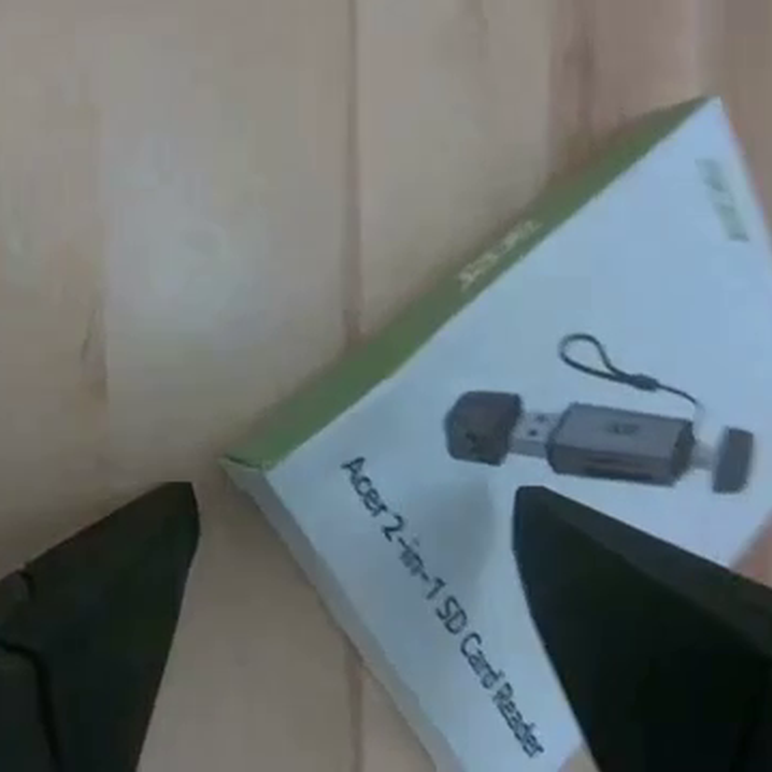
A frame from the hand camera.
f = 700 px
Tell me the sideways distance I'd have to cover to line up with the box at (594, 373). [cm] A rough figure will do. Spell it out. Right four centimetres
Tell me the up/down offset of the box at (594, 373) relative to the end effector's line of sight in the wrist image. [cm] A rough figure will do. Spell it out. Up two centimetres
